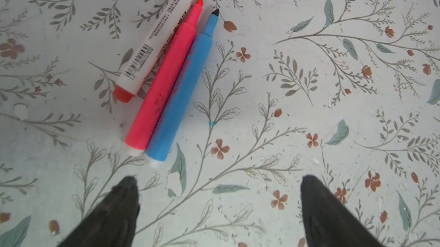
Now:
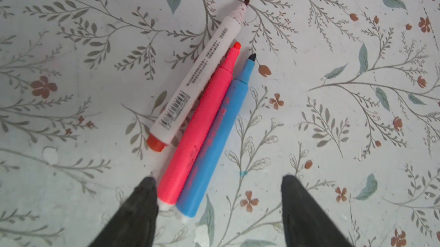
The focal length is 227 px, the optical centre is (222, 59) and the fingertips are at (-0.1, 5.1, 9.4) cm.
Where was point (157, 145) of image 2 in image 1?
[124, 96]
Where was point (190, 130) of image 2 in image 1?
[155, 81]
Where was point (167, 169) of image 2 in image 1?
[134, 120]
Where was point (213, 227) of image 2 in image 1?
[185, 174]
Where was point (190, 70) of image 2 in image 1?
[153, 26]
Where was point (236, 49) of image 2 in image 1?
[198, 5]
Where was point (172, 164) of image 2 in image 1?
[139, 114]
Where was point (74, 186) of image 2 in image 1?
[46, 139]
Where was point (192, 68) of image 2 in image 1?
[155, 23]
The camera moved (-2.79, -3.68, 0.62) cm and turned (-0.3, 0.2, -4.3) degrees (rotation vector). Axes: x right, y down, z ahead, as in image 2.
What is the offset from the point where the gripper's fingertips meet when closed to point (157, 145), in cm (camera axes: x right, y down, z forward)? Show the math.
Match in image 1: (124, 96)
Lens distortion: small
Without the rotation = (124, 96) rotated by (0.3, -0.2, 4.3) degrees = (121, 87)
Parallax in y = 87 - 145 = -58 px
Pixels from centre = 87 - 59 = 28 px
Depth = (focal length * move down - pixels from centre * move ahead) / parallax = (227 * (-3.68) - 28 * 0.62) / (-58) = (-835.36 - 17.36) / (-58) = -852.72 / (-58) = 14.7 cm
Right of the camera ~ -4.2 cm
Down from the camera ~ 5.2 cm
From the fingertips = (right, down, depth) - fingertips = (-4.2, 5.2, 14.7) - (-0.1, 5.1, 9.4) = (-4.1, 0.1, 5.3) cm
Between the fingers? no
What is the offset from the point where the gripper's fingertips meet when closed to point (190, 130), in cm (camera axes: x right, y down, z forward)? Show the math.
Match in image 1: (155, 81)
Lens distortion: small
Without the rotation = (155, 81) rotated by (0.3, -0.2, 4.3) degrees = (153, 75)
Parallax in y = 75 - 130 = -55 px
Pixels from centre = 75 - 59 = 16 px
Depth = (focal length * move down - pixels from centre * move ahead) / parallax = (227 * (-3.68) - 16 * 0.62) / (-55) = (-835.36 - 9.92) / (-55) = -845.28 / (-55) = 15.4 cm
Right of the camera ~ -2.2 cm
Down from the camera ~ 4.5 cm
From the fingertips = (right, down, depth) - fingertips = (-2.2, 4.5, 15.4) - (-0.1, 5.1, 9.4) = (-2.1, -0.6, 6.0) cm
Between the fingers? no
